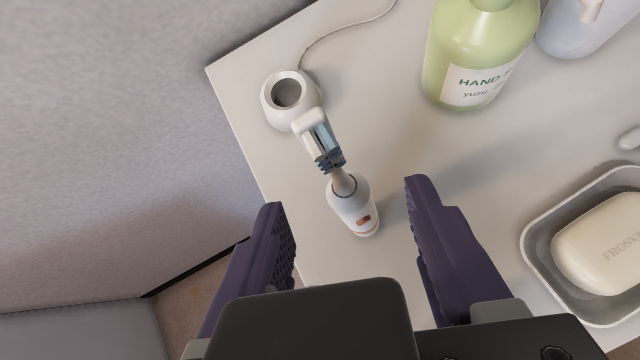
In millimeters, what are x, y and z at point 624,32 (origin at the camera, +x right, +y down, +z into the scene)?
(290, -141, 313)

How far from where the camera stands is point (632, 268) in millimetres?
232

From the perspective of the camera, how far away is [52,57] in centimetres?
31.9

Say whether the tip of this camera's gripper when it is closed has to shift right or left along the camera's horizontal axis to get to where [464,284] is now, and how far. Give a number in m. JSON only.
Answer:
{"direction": "right", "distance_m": 0.025}

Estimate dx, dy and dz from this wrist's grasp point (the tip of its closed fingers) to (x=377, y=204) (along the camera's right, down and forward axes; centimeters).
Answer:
(4.3, 0.8, 16.2)

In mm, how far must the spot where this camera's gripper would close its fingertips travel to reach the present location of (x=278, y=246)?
42

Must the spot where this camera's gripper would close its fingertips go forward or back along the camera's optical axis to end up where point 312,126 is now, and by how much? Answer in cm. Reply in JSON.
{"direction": "back", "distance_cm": 6.1}

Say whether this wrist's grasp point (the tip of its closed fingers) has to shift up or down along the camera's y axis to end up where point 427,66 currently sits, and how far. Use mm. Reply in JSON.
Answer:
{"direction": "up", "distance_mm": 118}

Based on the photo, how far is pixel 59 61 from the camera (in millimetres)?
326

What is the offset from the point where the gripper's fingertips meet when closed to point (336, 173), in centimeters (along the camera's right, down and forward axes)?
(-0.6, -1.9, -1.5)

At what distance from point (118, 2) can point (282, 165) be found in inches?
8.42

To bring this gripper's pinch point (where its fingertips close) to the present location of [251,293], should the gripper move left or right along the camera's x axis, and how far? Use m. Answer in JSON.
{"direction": "left", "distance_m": 0.034}

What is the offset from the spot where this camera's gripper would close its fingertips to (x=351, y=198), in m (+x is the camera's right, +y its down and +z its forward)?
(0.004, -0.006, 0.017)

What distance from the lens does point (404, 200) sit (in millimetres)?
315

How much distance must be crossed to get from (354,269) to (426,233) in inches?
8.24

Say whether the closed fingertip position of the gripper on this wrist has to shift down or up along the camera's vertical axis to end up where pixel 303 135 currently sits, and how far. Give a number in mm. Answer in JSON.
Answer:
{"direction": "up", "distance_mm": 29}

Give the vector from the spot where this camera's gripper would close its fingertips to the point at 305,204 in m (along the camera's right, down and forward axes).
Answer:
(-0.027, 0.009, 0.176)

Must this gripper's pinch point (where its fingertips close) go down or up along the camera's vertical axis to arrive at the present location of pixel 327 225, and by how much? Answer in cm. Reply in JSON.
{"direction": "down", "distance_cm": 2.9}

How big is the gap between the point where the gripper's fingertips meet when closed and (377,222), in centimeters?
13.1

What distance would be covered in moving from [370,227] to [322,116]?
18.2cm
